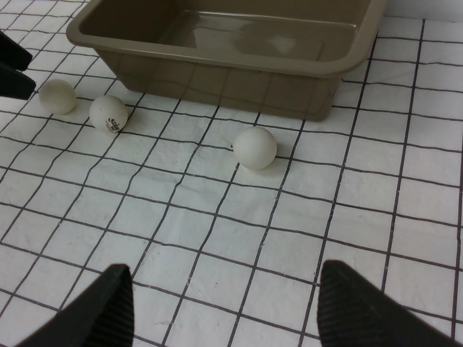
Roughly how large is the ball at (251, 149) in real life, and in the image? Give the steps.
Physical span: about 3.9 cm
Opposite edges: (236, 157), (274, 138)
Span in pixels = sqrt((274 - 236)^2 + (157 - 138)^2) = 42 px
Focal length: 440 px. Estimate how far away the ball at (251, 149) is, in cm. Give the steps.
Depth = focal length * physical span / span in pixels = 440 * 3.9 / 42 = 40.9 cm
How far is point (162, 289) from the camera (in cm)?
35.3
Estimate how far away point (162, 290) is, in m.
0.352
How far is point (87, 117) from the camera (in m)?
0.507
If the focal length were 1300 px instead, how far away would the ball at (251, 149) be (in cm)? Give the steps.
Depth = focal length * physical span / span in pixels = 1300 * 3.9 / 42 = 120.7 cm
